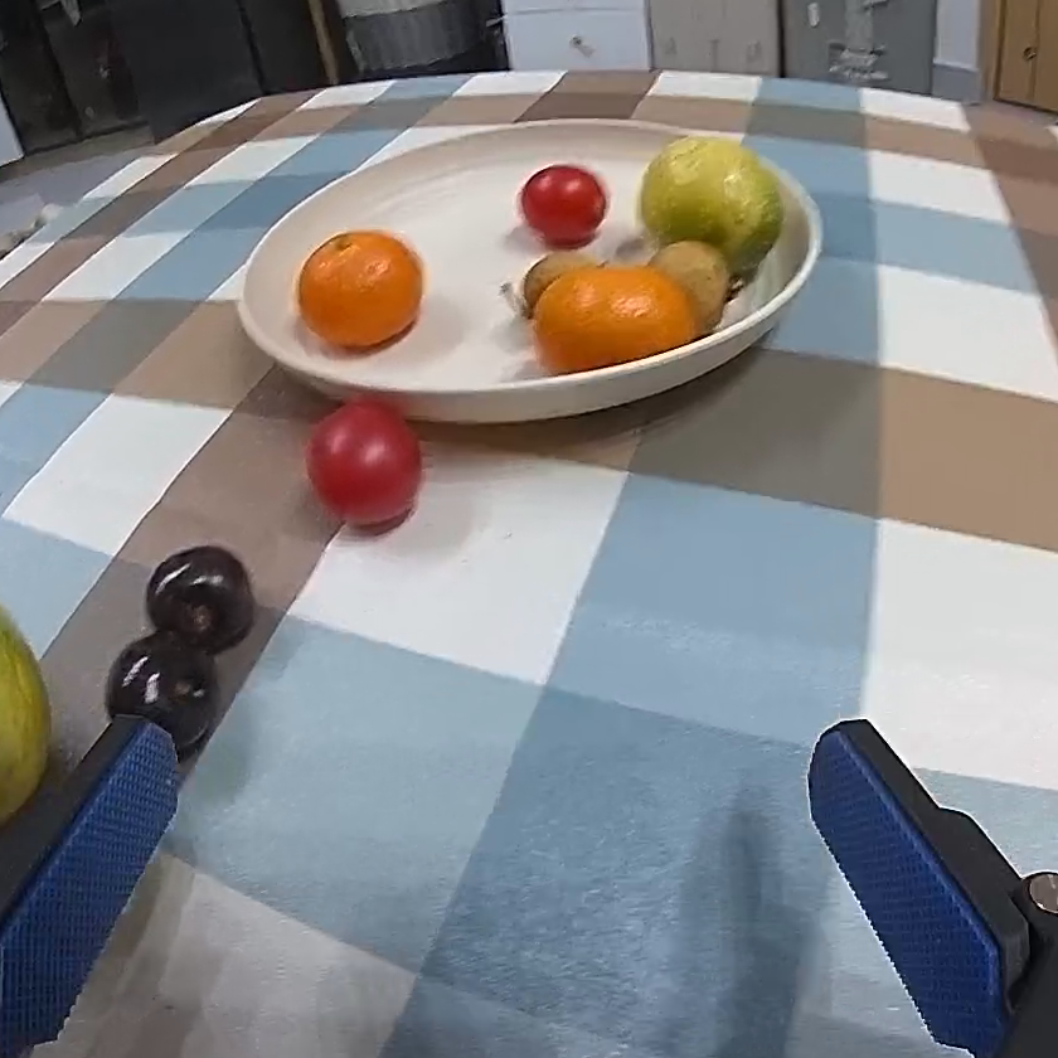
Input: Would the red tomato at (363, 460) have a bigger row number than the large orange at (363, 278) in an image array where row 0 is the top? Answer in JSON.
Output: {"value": "yes"}
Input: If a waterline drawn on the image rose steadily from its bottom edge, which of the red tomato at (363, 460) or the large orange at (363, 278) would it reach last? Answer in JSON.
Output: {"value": "the large orange"}
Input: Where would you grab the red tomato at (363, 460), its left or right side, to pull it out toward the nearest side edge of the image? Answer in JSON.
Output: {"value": "left"}
